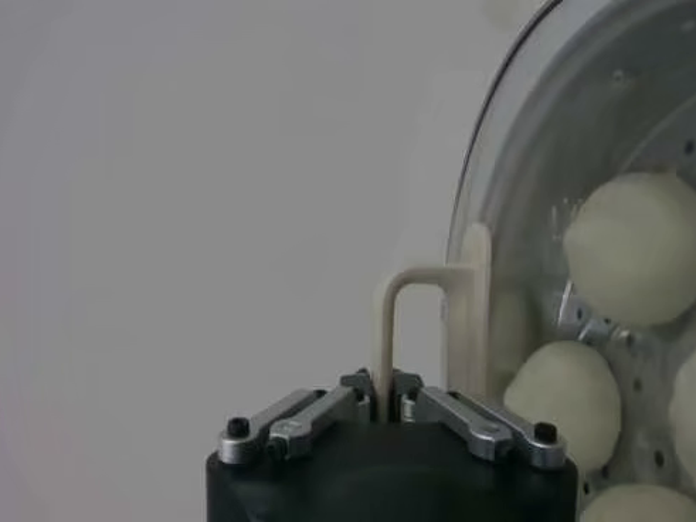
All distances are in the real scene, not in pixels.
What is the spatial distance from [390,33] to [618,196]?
0.359m

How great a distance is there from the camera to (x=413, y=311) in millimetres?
491

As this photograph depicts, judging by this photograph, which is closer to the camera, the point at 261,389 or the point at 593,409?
the point at 593,409

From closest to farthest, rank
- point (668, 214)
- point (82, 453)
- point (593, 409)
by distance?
point (668, 214) → point (593, 409) → point (82, 453)

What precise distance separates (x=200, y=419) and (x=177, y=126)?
29.3 cm

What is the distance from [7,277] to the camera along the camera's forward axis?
463mm

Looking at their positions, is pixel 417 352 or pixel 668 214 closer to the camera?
pixel 668 214

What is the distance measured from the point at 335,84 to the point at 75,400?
411mm

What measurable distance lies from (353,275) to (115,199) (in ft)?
0.819

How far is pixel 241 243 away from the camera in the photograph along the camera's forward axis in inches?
18.75

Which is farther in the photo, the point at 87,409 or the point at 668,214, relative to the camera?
the point at 87,409

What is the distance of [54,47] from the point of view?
1.525ft

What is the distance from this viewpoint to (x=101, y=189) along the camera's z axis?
46.8 centimetres

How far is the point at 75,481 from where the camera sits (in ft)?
1.514

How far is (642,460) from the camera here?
23.1 cm

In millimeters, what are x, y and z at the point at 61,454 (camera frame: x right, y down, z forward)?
(-282, 190, 462)

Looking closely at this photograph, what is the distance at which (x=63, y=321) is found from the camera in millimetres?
465

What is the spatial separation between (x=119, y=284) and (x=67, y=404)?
0.129 m

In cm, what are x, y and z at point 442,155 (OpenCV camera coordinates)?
(10.1, -11.1, 49.1)

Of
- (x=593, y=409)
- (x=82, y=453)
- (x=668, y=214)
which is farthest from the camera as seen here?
(x=82, y=453)

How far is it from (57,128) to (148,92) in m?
0.095

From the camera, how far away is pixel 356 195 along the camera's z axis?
1.588 feet

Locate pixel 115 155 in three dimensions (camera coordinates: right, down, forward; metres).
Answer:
(-0.231, -0.105, 0.468)
